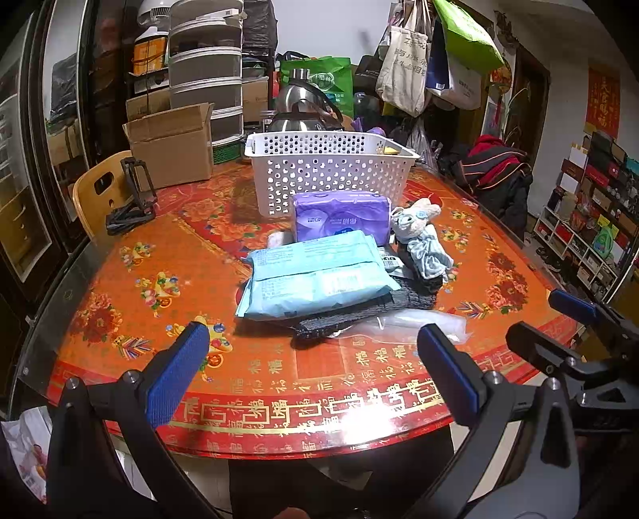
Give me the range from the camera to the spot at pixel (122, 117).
roughly 79.2 cm
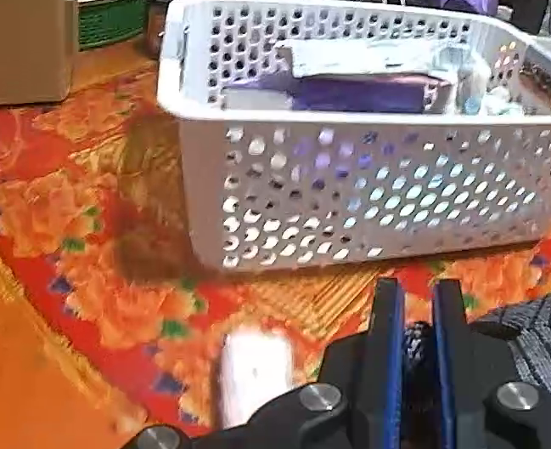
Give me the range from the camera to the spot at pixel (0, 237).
roughly 33.8 cm
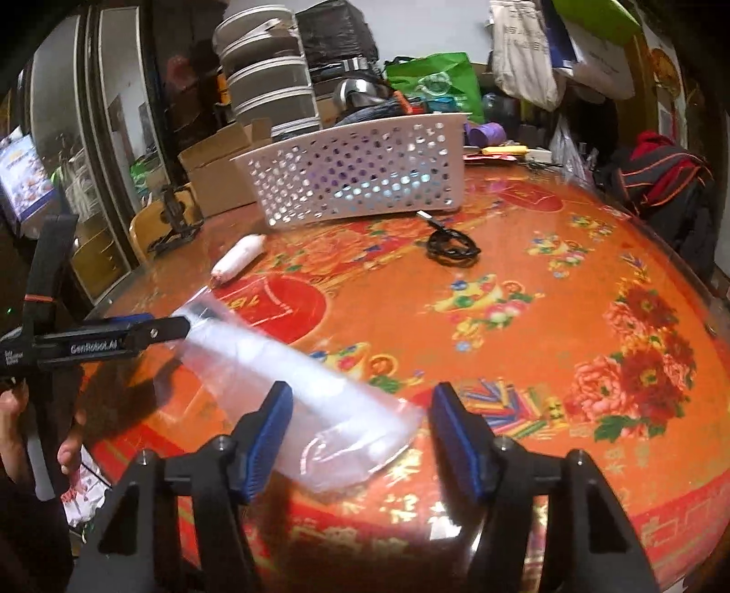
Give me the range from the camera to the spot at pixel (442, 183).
roughly 28.2 cm
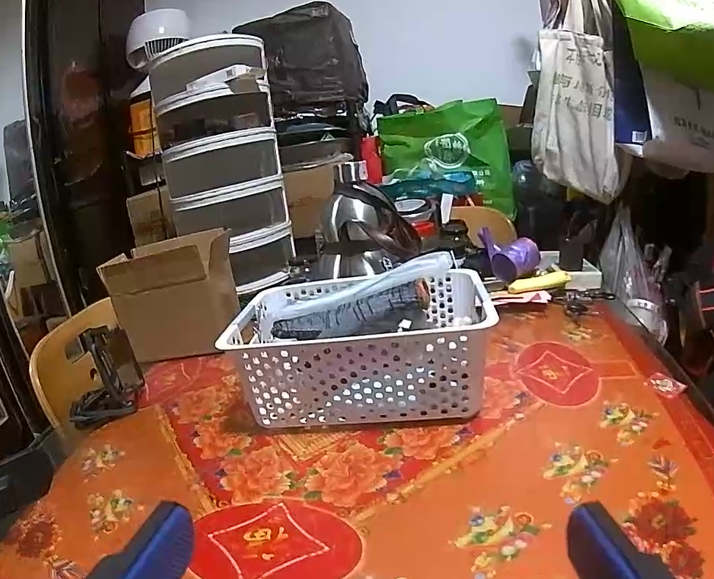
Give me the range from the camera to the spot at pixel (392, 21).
roughly 145.9 cm
